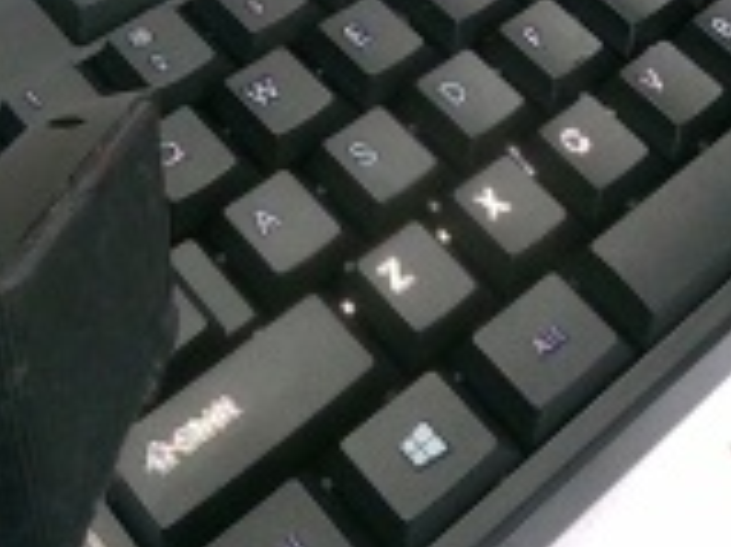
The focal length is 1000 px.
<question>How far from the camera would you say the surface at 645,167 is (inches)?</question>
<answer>6.2</answer>
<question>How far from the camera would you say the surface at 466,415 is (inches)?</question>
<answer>5.3</answer>
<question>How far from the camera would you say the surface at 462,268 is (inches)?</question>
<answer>5.7</answer>
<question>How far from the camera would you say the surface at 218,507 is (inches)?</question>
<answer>5.1</answer>
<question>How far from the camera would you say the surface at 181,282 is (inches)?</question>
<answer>5.7</answer>
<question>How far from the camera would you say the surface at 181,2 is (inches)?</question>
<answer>6.7</answer>
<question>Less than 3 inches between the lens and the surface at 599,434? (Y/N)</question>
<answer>N</answer>
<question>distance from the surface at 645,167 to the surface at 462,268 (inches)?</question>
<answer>1.4</answer>
